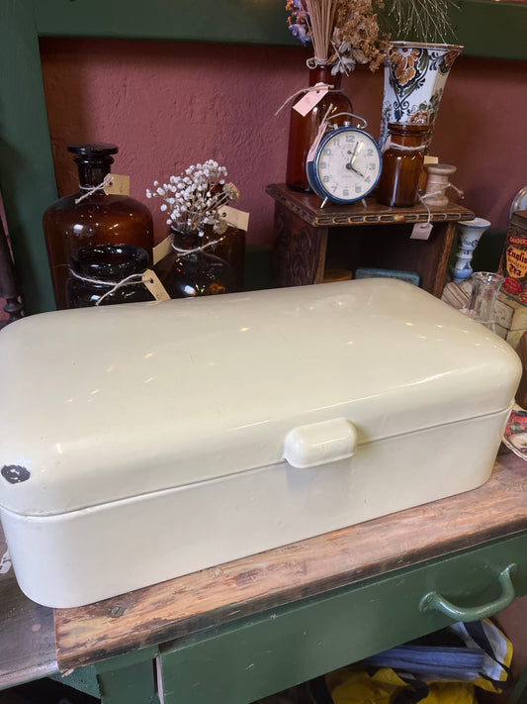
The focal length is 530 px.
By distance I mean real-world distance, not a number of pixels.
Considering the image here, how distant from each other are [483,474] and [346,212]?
50cm

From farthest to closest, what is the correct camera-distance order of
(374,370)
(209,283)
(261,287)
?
1. (261,287)
2. (209,283)
3. (374,370)

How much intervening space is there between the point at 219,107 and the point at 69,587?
0.93 m

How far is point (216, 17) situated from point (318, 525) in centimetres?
90

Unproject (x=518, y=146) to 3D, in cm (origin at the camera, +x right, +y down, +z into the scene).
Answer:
(68, -55, 140)

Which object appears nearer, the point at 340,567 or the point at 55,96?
the point at 340,567

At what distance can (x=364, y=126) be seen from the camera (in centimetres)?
98

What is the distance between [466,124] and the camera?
1.31 m

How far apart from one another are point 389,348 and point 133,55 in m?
0.76

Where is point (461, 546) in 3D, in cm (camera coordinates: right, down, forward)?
(26, 25, 69)

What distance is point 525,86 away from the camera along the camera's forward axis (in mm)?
1330

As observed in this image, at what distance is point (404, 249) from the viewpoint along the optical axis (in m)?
1.19

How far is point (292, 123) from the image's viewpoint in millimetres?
1060

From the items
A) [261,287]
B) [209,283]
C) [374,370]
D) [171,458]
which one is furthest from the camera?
[261,287]

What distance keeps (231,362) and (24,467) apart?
245 mm

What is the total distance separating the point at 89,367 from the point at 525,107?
132 centimetres

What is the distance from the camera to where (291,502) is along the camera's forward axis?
1.99ft

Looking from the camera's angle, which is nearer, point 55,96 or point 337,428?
point 337,428

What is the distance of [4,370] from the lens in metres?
0.58

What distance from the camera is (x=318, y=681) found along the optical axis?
3.80 feet

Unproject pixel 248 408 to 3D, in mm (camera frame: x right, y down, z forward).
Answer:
(-16, 59, 558)

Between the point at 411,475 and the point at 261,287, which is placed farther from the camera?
the point at 261,287

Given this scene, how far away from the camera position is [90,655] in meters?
0.54
